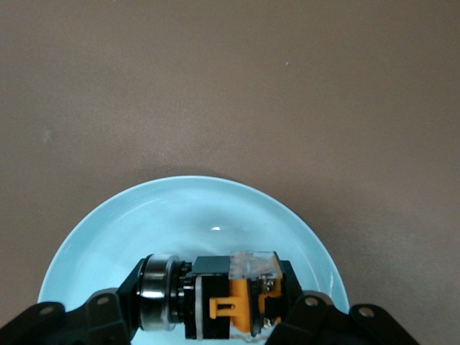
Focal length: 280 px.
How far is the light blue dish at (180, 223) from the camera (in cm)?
16.6
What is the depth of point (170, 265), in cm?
13.6
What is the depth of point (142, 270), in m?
0.136
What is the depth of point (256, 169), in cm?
18.1
